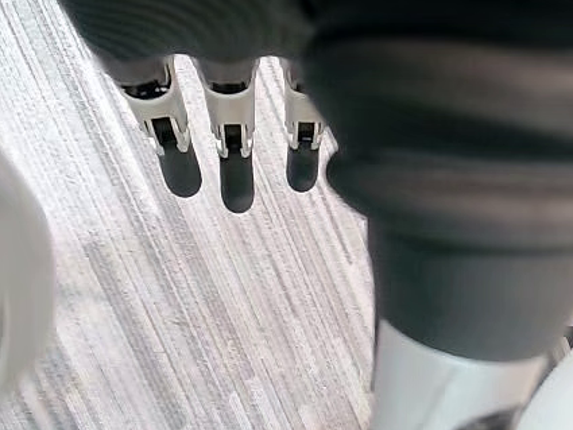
* **distance from camera to the spot at <107, 379> (millimeters):** 507
* **the spot at <256, 384> vs the spot at <134, 363> nearer:** spot at <134, 363>
* **the spot at <74, 139> vs the spot at <557, 166> farther:** spot at <74, 139>
* **the spot at <144, 364> observed depth (millimeters):** 540
* **depth of the spot at <51, 169> (millimeters):** 530
* **estimated 3D distance, the spot at <557, 166> to the spot at <74, 139> (millimeters):** 603
